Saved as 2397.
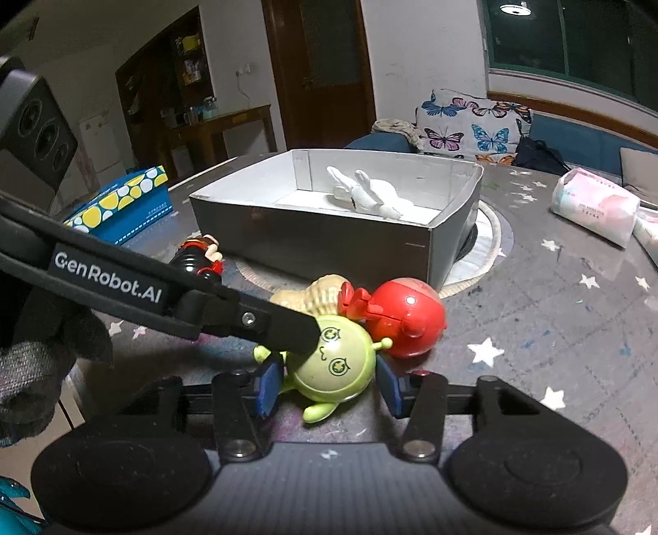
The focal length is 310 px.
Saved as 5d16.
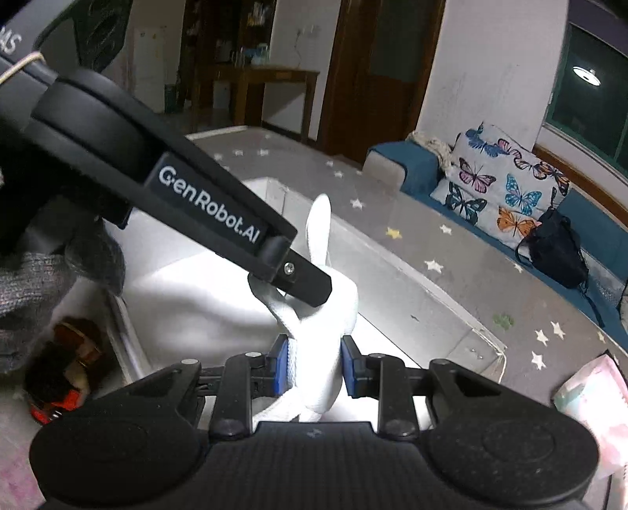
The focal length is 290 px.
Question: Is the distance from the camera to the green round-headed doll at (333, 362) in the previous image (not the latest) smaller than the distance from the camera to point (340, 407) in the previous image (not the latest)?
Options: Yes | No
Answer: Yes

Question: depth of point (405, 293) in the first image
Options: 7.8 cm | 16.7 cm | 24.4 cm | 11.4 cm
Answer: 16.7 cm

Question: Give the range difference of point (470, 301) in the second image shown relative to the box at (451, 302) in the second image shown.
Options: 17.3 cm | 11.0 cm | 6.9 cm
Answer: 11.0 cm

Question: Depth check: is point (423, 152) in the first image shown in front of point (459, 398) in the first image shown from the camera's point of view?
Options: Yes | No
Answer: No

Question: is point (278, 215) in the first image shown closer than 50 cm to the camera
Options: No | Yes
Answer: Yes

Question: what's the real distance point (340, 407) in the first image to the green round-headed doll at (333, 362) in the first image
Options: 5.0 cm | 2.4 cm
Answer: 5.0 cm

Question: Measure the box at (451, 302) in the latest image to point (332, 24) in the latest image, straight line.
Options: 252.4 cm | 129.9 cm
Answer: 252.4 cm

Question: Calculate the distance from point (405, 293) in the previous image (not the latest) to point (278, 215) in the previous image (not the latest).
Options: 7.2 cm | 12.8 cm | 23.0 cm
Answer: 12.8 cm

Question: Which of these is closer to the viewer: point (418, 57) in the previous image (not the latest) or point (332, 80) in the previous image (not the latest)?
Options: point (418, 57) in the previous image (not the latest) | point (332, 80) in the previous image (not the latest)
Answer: point (418, 57) in the previous image (not the latest)

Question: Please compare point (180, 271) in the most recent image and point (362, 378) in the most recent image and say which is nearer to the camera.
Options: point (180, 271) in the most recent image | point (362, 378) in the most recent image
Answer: point (362, 378) in the most recent image

